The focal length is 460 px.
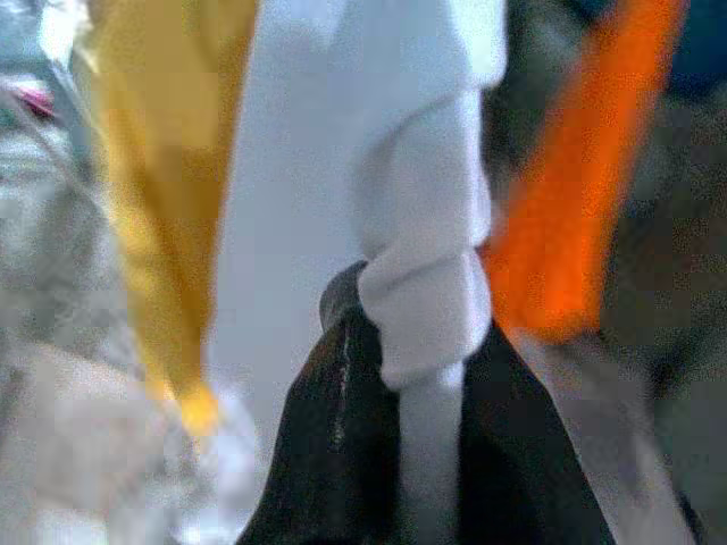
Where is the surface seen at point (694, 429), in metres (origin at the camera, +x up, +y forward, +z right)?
(-0.270, 0.770, 0.552)

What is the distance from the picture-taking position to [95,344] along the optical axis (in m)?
0.85

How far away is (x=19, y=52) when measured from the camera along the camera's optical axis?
41.03 inches

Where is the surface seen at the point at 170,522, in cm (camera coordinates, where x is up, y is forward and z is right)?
(-36.3, 66.0, -27.0)

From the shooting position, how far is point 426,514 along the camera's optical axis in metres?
0.06

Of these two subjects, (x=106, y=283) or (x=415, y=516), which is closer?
(x=415, y=516)

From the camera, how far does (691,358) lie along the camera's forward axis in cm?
77.7

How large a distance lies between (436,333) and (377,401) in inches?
0.45

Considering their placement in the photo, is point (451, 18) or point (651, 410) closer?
point (451, 18)

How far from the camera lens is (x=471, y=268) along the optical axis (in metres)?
0.06

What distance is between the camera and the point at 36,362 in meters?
0.82

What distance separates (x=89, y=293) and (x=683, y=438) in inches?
43.86

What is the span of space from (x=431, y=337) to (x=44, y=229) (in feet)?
3.90

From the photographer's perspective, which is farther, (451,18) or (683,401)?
(683,401)

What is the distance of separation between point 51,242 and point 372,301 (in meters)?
1.14

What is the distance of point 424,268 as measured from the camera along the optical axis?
0.202 feet

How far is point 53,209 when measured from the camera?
1.06 metres

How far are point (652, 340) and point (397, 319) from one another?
916 millimetres

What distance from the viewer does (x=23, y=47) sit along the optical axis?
41.97 inches

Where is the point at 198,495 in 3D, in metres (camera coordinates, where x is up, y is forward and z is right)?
(-0.338, 0.688, -0.241)
